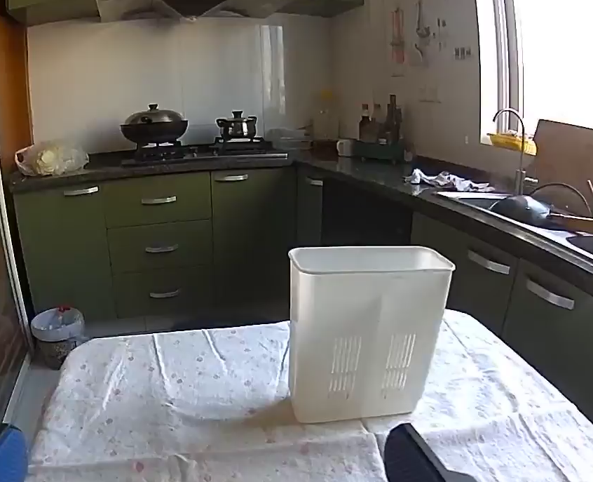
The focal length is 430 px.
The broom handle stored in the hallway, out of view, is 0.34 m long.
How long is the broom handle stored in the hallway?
0.34 m
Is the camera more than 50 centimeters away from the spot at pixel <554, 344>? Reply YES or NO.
YES
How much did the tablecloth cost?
I can't tell the tablecloth's price from a photo.
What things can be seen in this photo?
White plastic container, table with cloth, cabinets, stove, pots, bottles, sink, faucet, window
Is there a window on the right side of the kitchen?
Yes, there is a bright window on the right side.
